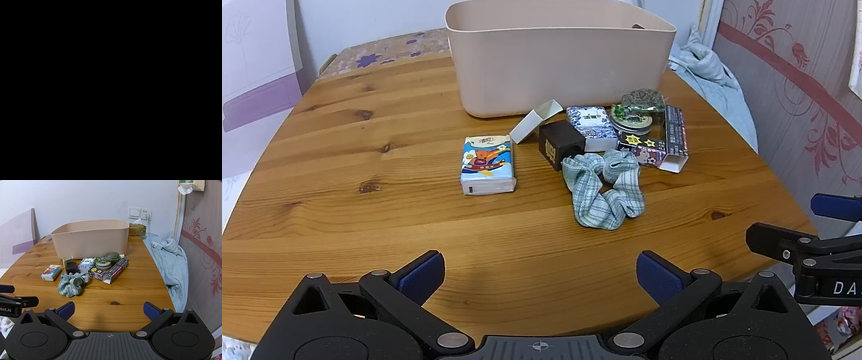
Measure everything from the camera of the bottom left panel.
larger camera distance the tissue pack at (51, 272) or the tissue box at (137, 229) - The tissue box.
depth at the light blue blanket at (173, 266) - 51.0 centimeters.
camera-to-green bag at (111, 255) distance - 34.1 centimeters.
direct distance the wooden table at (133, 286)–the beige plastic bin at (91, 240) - 19.6 centimeters.
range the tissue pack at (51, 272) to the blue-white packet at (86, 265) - 11.6 centimeters.
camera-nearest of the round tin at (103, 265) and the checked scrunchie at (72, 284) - The checked scrunchie.
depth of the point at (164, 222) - 71.0 centimeters.
